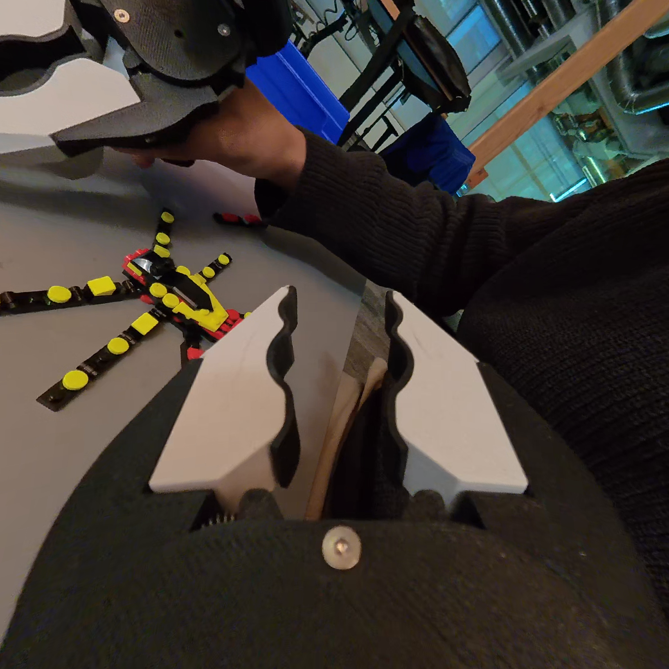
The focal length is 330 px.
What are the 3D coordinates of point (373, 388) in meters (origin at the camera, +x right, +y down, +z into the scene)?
(0.041, 0.055, 0.343)

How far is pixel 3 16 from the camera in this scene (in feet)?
0.44

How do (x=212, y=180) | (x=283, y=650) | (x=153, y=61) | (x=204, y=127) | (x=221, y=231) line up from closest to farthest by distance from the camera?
(x=283, y=650) < (x=153, y=61) < (x=204, y=127) < (x=221, y=231) < (x=212, y=180)

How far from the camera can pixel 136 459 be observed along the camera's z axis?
70 millimetres

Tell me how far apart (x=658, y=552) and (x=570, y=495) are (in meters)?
0.14

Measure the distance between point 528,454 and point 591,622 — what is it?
2.8 centimetres

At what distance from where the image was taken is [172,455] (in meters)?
0.07

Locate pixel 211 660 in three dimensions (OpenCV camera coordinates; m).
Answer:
(-0.015, 0.039, 0.042)

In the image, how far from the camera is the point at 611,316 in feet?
0.68

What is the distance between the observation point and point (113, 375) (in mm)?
160

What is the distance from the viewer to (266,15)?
156 millimetres

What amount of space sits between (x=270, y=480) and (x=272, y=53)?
22.3 centimetres

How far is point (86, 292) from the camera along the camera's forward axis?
16.4 centimetres

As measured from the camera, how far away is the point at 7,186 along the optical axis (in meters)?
0.17

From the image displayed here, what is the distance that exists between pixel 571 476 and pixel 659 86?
14.121 ft

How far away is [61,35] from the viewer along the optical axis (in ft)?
0.46

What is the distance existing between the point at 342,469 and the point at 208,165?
30.7cm

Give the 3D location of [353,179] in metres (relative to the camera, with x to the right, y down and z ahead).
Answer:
(0.017, -0.136, 0.279)

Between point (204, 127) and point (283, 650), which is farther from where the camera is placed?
point (204, 127)

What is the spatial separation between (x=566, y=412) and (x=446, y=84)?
63.91 inches

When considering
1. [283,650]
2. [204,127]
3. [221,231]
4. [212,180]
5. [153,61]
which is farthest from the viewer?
[212,180]

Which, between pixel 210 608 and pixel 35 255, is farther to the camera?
pixel 35 255
